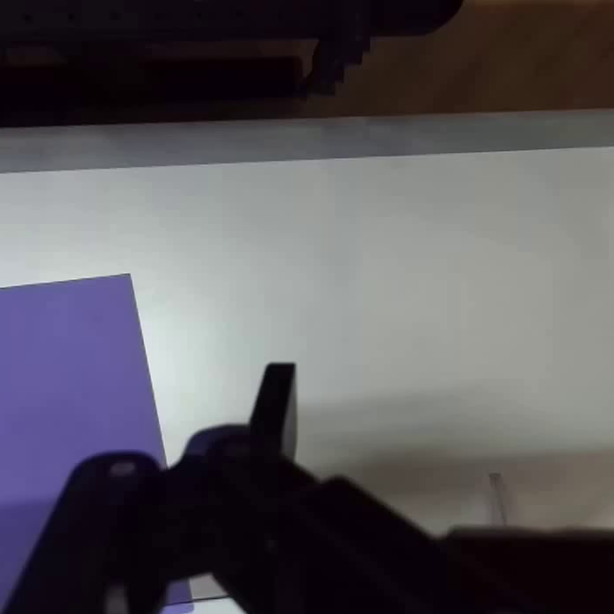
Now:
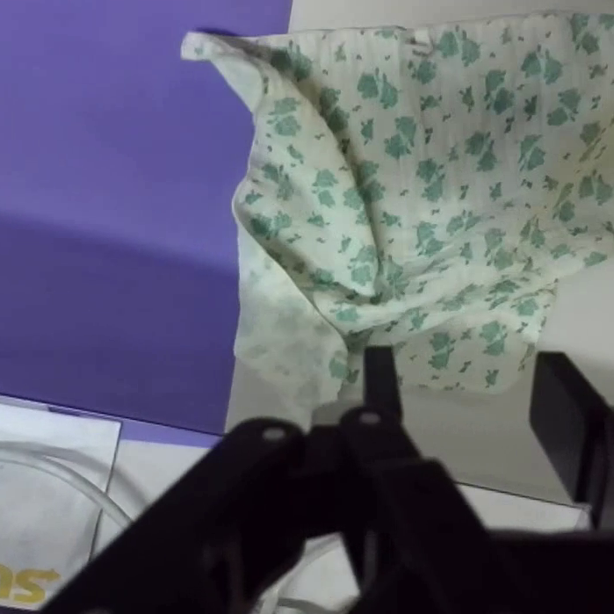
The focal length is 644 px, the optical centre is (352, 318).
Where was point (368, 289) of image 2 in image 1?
hidden
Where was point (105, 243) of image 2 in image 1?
hidden
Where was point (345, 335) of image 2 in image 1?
hidden
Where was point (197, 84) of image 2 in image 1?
[91, 380]
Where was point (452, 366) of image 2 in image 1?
hidden
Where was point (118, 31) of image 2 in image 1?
[28, 367]
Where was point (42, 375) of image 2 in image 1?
hidden
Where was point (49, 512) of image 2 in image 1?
out of view
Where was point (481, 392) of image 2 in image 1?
hidden
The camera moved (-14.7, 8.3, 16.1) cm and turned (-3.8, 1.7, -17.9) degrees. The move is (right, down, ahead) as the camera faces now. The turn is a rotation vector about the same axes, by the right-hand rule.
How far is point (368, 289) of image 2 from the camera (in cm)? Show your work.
Same point in image 1: hidden, so can't triangulate
Estimated depth ~ 43.7 cm
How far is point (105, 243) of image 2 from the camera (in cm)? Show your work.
Same point in image 1: hidden, so can't triangulate
Estimated depth ~ 40.7 cm
